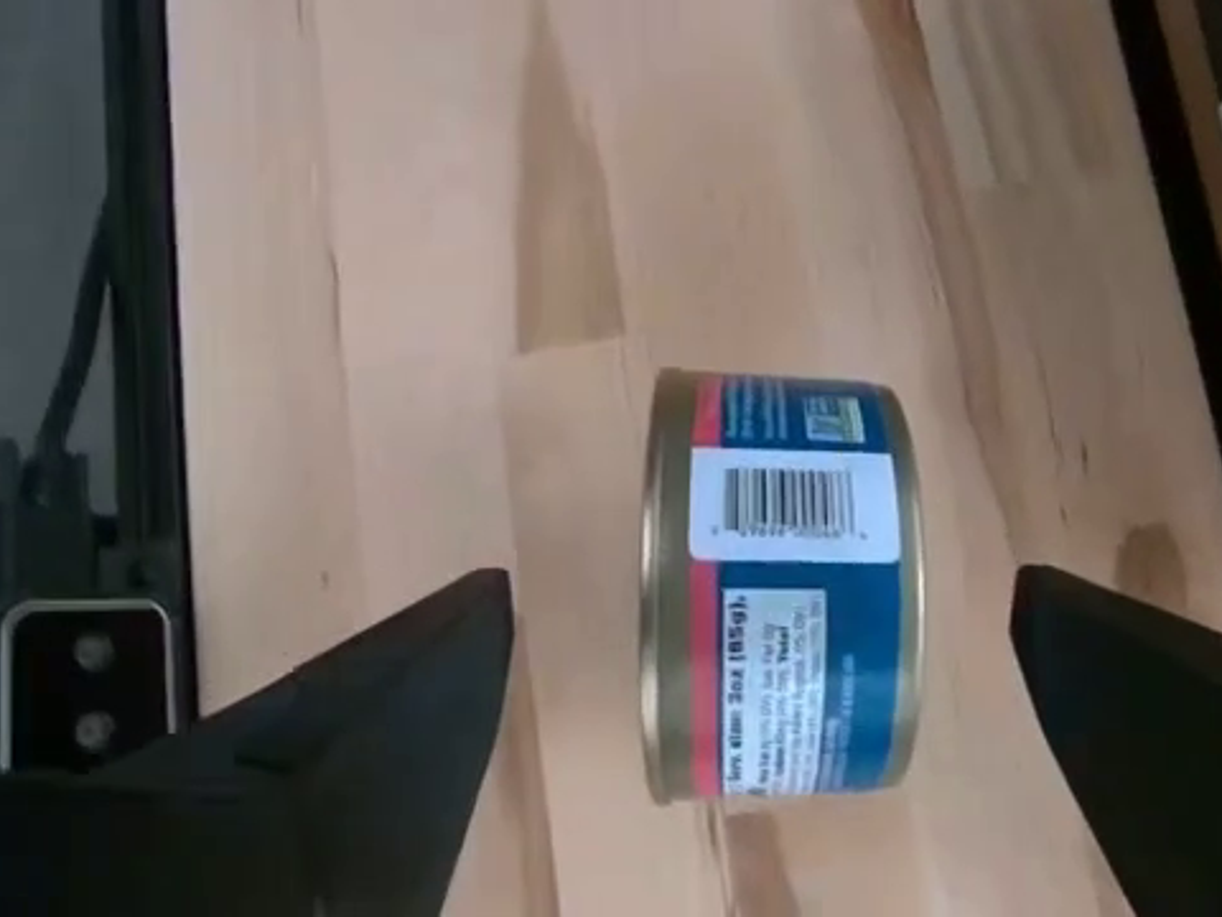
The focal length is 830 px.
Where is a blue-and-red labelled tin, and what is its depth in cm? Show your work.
Position in the image: (785, 520)
Edge pixels: (778, 793), (786, 380)
Size in pixels = √((786 − 778)² + (793 − 380)²) = 413 px
Real size ≈ 7.0 cm
Distance = focal length × real size / size in pixels = 830 × 7.0 / 413 = 14.1 cm
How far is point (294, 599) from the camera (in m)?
0.22
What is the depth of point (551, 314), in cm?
22.8
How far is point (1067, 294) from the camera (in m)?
0.21
